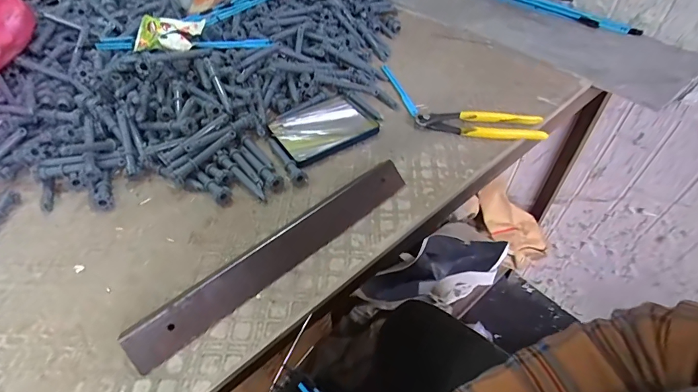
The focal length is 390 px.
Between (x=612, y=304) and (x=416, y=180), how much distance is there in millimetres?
836

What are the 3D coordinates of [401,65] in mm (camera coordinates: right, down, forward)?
(86, -214, 638)

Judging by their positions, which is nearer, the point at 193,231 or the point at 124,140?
the point at 193,231

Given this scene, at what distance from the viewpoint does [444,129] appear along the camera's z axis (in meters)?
0.521

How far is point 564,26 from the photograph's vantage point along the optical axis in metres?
0.690

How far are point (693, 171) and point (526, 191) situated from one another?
37.0cm

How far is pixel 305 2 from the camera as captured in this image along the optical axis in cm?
68.5

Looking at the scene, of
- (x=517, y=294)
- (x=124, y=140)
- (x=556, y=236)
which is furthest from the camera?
(x=517, y=294)

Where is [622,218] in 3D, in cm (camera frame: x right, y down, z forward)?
(59.4, 4.9, 84.4)

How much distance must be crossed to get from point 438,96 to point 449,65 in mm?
82

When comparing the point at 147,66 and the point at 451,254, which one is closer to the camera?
the point at 147,66

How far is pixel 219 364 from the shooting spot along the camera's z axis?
327mm

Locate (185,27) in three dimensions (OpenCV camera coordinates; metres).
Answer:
(-0.238, -0.246, 0.567)

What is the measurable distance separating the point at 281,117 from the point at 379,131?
0.137 m

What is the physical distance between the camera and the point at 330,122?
55.0 centimetres

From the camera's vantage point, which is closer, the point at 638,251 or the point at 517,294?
the point at 638,251

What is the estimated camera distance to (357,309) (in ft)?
3.396

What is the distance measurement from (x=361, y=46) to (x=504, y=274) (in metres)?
0.843

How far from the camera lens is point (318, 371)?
95.0 centimetres

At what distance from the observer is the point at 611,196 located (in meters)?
0.839

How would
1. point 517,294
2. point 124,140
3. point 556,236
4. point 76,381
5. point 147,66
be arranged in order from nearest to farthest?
point 76,381
point 124,140
point 147,66
point 556,236
point 517,294

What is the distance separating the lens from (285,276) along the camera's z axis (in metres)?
0.382

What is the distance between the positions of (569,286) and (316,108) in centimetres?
90.7
